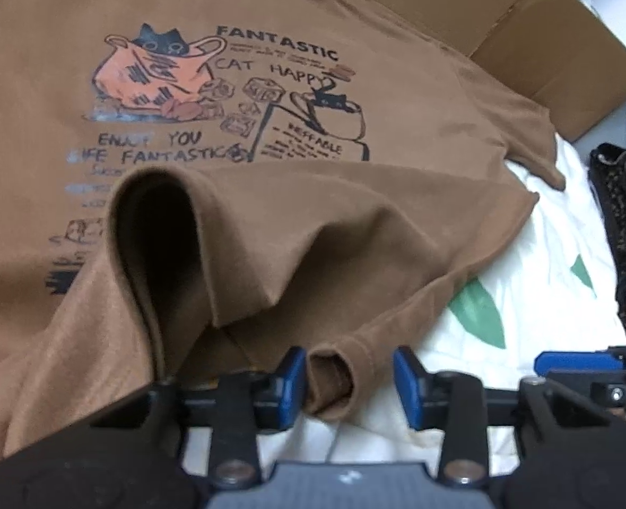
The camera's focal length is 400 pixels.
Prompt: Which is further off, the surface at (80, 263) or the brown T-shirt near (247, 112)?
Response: The brown T-shirt near (247, 112).

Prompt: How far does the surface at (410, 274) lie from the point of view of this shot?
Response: It's roughly 22.5 centimetres from the lens.

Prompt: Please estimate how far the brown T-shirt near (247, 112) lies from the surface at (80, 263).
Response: Straight line: 15.1 centimetres.

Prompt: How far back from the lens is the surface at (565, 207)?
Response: That's 40.7 centimetres.

